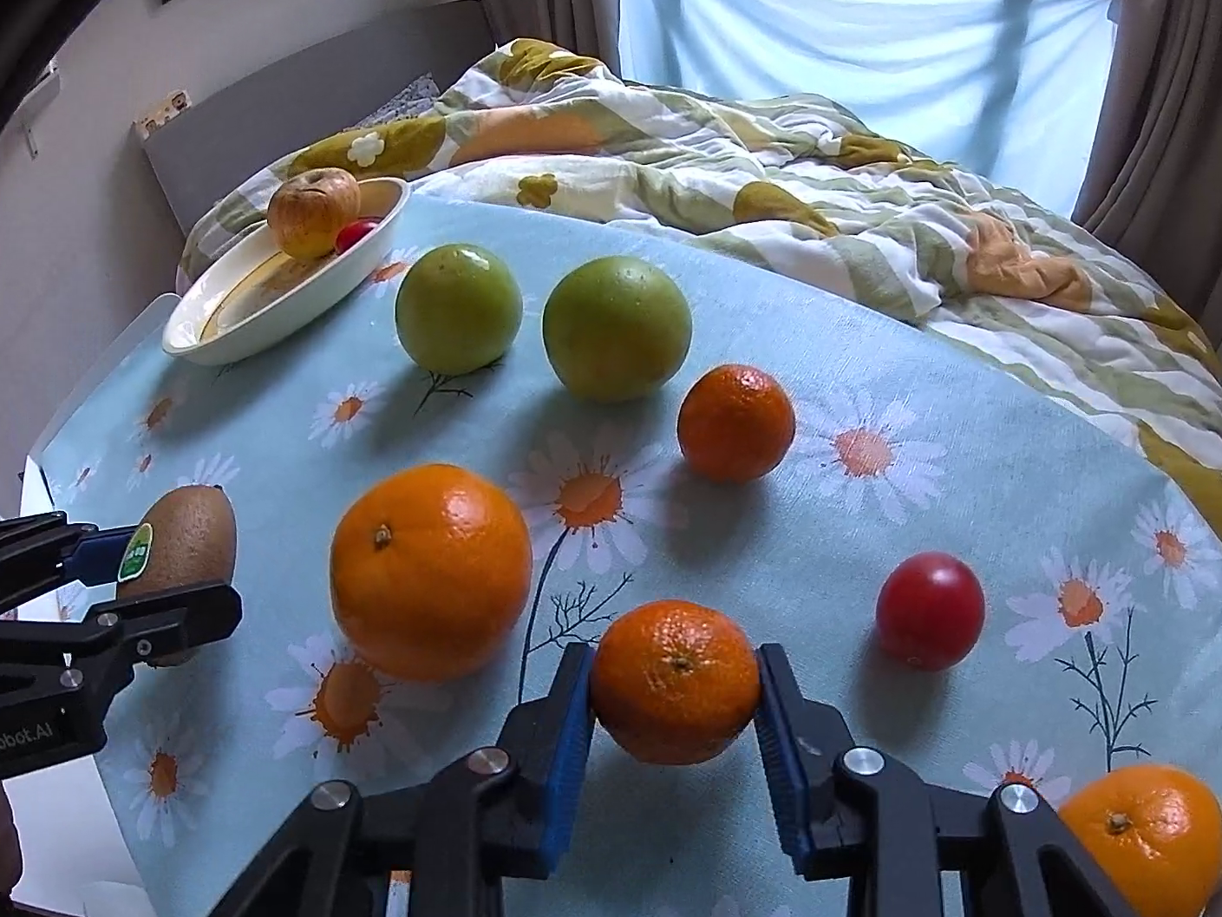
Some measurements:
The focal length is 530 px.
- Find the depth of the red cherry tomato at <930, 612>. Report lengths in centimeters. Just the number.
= 12.5
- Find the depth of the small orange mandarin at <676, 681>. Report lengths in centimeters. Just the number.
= 9.9
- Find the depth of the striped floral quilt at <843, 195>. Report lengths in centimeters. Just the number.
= 69.0
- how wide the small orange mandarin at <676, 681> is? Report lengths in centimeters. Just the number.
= 3.4
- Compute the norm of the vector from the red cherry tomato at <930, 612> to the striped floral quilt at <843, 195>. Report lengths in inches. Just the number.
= 32.0
